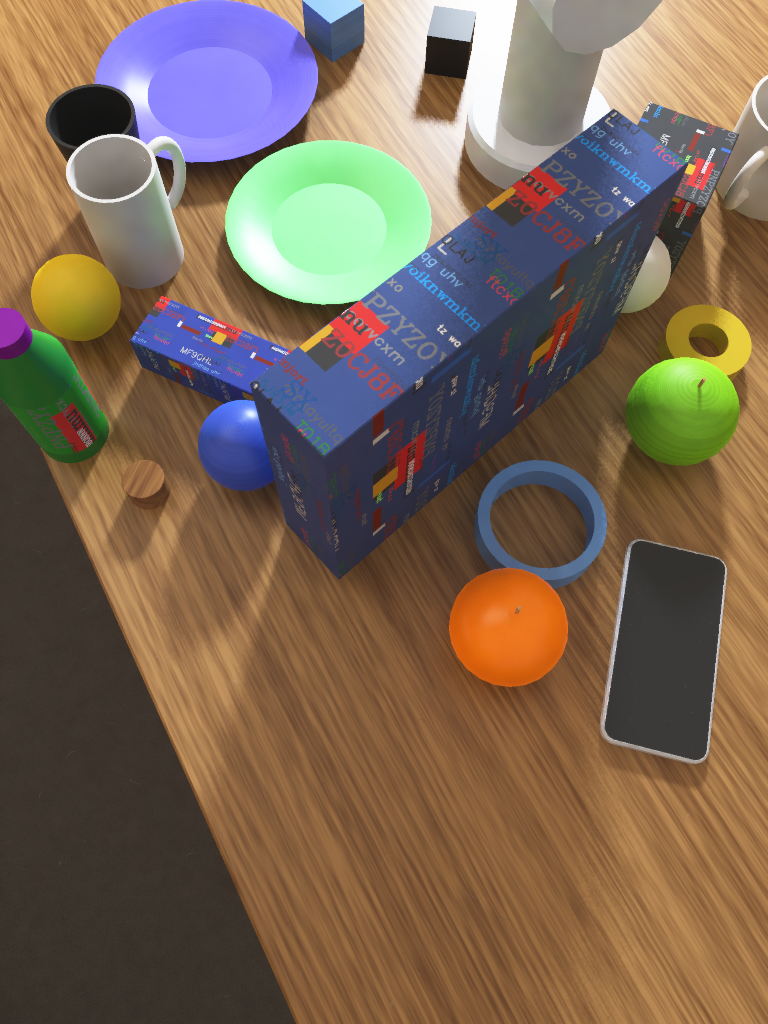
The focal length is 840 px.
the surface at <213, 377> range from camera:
63.3 cm.
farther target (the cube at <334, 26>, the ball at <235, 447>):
The cube.
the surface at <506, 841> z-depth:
54.9 cm.
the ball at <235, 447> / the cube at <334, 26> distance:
45.2 cm.
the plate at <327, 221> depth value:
73.3 cm.
